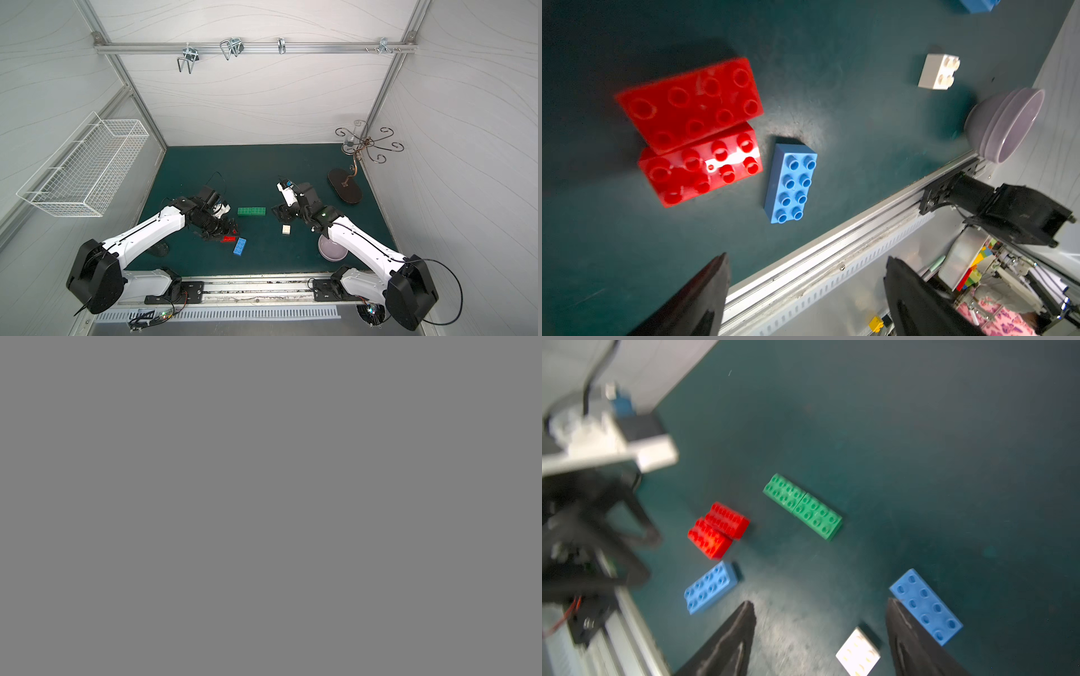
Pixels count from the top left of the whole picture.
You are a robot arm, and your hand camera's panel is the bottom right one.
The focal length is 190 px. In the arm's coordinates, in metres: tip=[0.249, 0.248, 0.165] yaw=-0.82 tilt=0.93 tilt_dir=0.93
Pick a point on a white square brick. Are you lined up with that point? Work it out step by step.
White square brick: pixel (857, 651)
Going straight down, the gripper lands at: (841, 607)
Error right in the image ≈ 0.017 m
Error up in the image ≈ -0.038 m
Image right, in the arm's axes = (cos(yaw), sin(yaw)) = (cos(-0.82), sin(-0.82)) = (0.682, -0.731)
Image up, in the arm's axes = (-sin(yaw), cos(yaw)) = (0.731, 0.682)
Move = error right · image right + error up · image up = 0.017 · (0.682, -0.731) + (-0.038) · (0.731, 0.682) = (-0.016, -0.038) m
Goal = tip + move = (0.249, 0.248) + (-0.016, -0.038) = (0.233, 0.210) m
Length of the move = √((-0.016)² + (-0.038)²) = 0.041 m
Lined up (within 0.02 m)? 0.041 ≥ 0.02, so no
